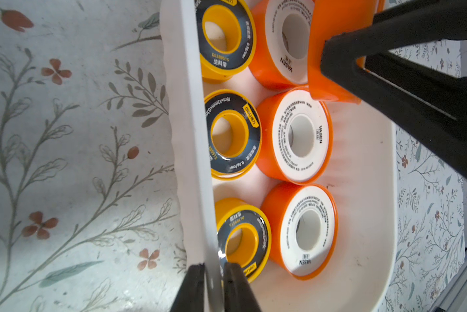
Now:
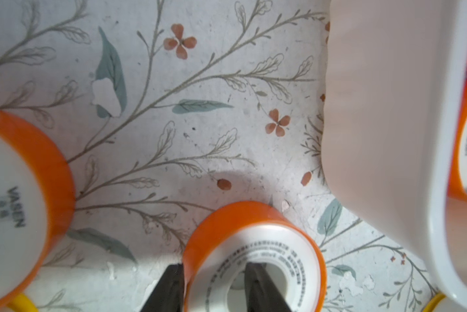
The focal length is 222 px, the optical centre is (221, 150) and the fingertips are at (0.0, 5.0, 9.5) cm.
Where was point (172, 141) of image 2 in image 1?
out of view
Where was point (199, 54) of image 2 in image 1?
[62, 230]
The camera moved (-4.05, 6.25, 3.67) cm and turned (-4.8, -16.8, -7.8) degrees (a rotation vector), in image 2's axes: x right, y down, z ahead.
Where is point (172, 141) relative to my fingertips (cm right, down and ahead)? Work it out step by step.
Match in image 1: out of view, so can't triangulate
Depth by eye ≈ 10.8 cm
Right of the camera = (x − centre x) × depth ÷ focal length = (172 − 221) × 10.8 ÷ 222 = -2.4 cm
Down from the camera = (y − centre y) × depth ÷ focal length = (141 − 150) × 10.8 ÷ 222 = -0.4 cm
From the fingertips = (right, down, depth) − fingertips = (-2.4, -0.4, 10.8) − (0.0, 5.0, 9.5) = (-2.4, -5.4, 1.3) cm
Between the fingers? no
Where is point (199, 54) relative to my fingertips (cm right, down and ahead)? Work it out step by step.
Match in image 1: (62, 230)
Lens distortion: small, but non-square pixels can throw off triangulation
Depth by eye ≈ 10.6 cm
Right of the camera ≈ -1.0 cm
Down from the camera ≈ -4.3 cm
From the fingertips = (right, down, depth) − fingertips = (-1.0, -4.3, 10.6) − (0.0, 5.0, 9.5) = (-1.0, -9.3, 1.1) cm
Between the fingers? no
